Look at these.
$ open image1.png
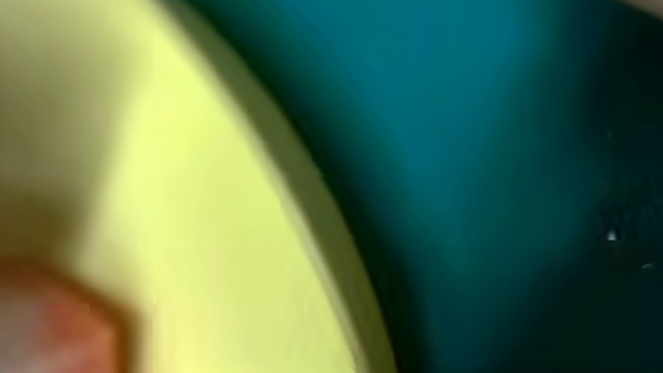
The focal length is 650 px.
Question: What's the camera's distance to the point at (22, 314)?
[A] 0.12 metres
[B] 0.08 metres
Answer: A

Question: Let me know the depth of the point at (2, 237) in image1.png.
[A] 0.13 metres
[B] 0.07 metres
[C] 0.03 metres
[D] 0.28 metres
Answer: A

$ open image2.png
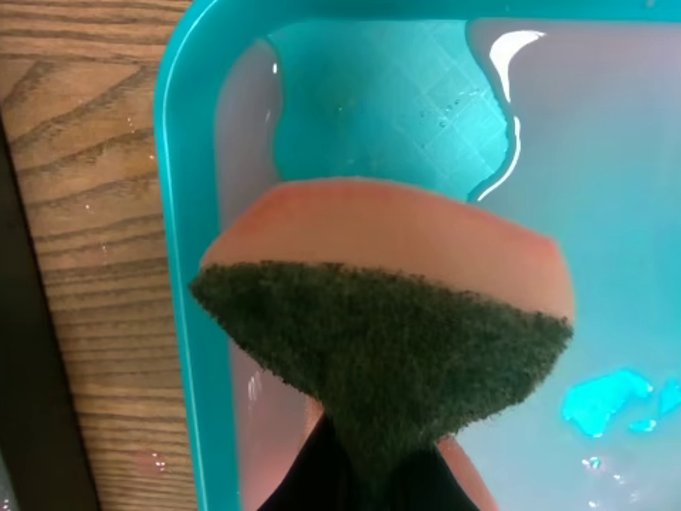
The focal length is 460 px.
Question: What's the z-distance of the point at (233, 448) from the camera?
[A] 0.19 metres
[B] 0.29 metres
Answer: A

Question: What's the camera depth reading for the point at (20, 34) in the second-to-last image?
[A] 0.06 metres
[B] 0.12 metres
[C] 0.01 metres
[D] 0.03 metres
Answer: B

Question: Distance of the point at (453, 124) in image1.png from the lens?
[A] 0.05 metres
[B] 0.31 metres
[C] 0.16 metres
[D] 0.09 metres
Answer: D

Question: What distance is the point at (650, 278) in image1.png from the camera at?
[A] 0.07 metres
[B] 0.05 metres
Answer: A

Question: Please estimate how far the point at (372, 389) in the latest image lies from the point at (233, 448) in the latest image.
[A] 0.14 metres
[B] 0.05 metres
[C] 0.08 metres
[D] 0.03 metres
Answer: A

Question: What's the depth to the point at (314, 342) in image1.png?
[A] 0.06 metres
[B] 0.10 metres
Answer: B

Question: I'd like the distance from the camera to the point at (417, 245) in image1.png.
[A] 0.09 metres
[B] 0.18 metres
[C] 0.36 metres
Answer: A

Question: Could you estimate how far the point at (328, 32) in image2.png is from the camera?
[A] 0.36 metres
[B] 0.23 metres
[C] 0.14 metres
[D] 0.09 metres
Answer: C

